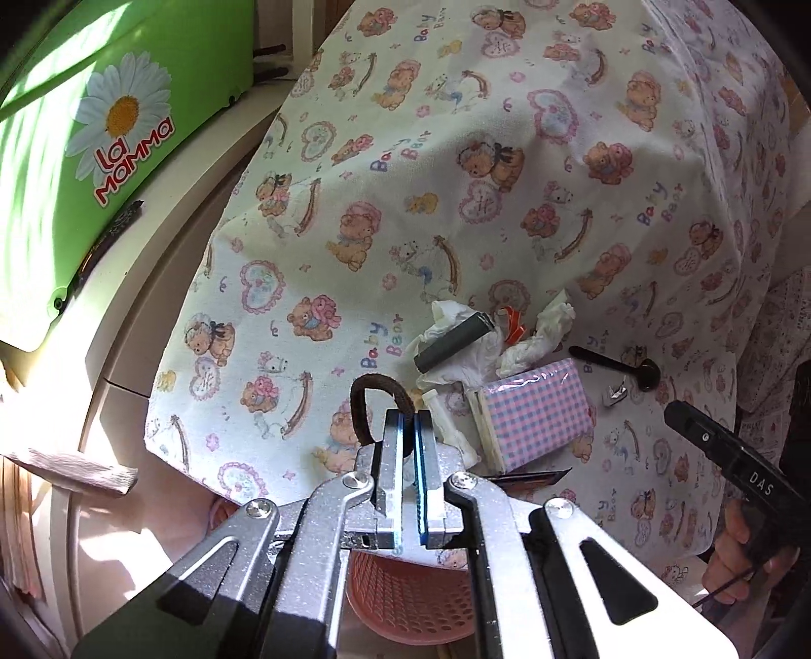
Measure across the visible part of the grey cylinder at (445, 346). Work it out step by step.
Physical span: about 5.1 cm
Edge pixels: (415, 366), (489, 318)
Span in pixels = sqrt((489 - 415)^2 + (366 - 318)^2) = 88 px
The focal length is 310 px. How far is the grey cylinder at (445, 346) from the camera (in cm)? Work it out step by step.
Distance = focal length * physical span / span in pixels = 310 * 5.1 / 88 = 18.0 cm
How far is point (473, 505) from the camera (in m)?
0.071
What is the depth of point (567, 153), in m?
0.133
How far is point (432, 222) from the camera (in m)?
0.178
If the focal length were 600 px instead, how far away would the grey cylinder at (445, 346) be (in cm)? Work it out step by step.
Distance = focal length * physical span / span in pixels = 600 * 5.1 / 88 = 34.8 cm
